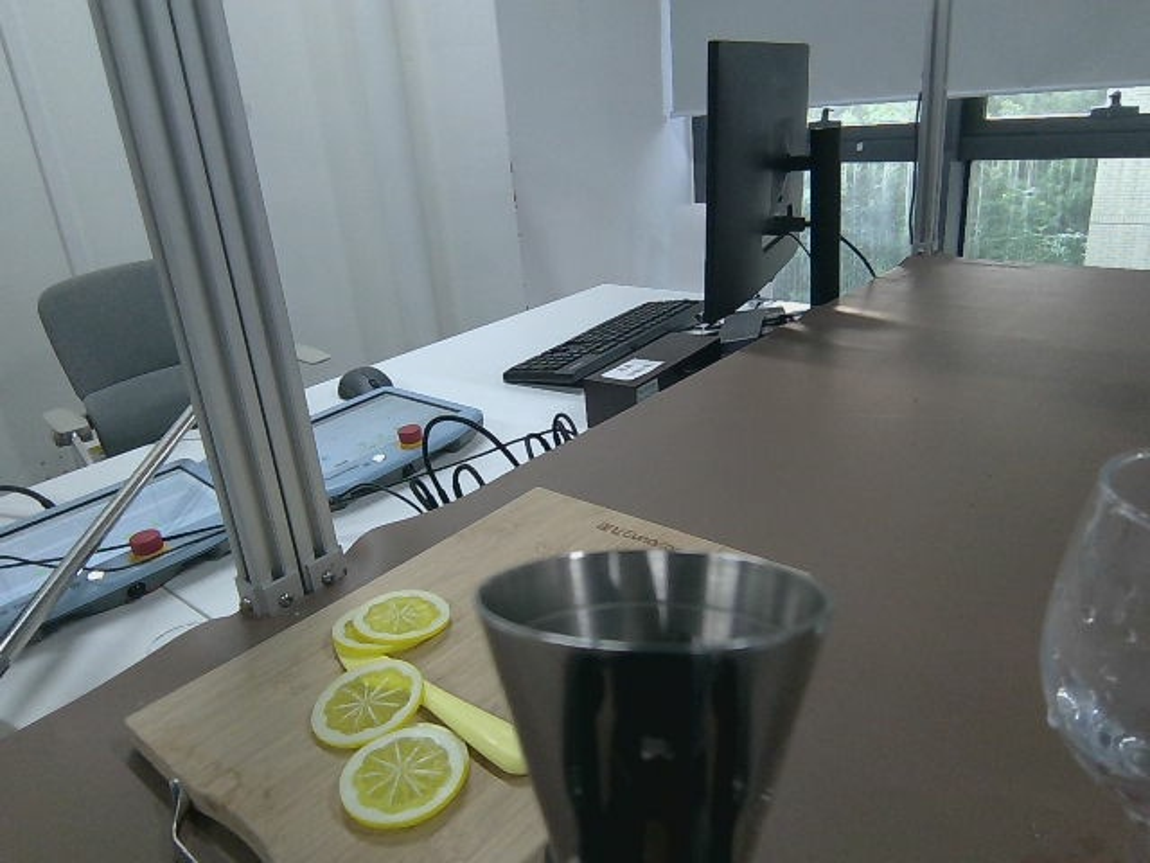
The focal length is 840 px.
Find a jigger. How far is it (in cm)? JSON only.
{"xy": [653, 666], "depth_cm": 19.1}
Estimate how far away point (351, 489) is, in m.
0.918
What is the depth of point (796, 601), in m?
0.272
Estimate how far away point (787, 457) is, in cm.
71.5
